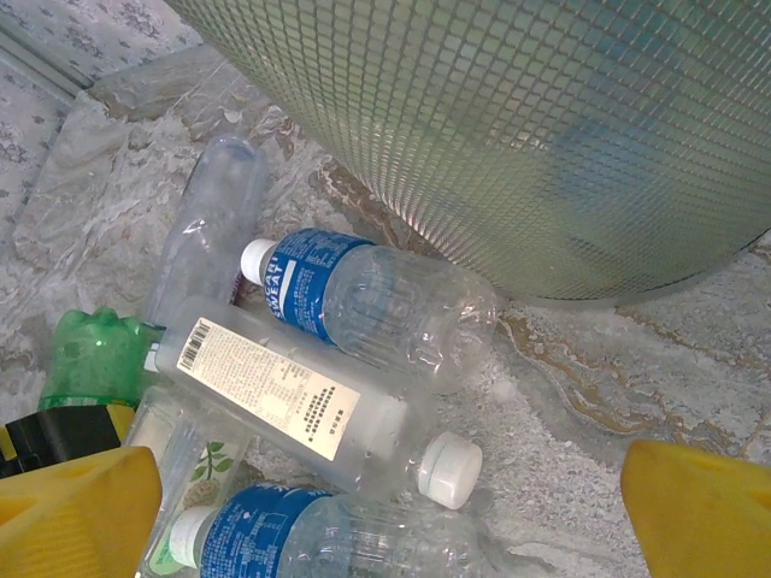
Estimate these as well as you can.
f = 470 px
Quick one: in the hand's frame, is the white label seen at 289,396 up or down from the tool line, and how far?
It's 7.5 centimetres down in the gripper's frame.
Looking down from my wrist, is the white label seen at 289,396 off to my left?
Yes.
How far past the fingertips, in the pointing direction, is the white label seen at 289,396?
Looks like 11.9 centimetres.
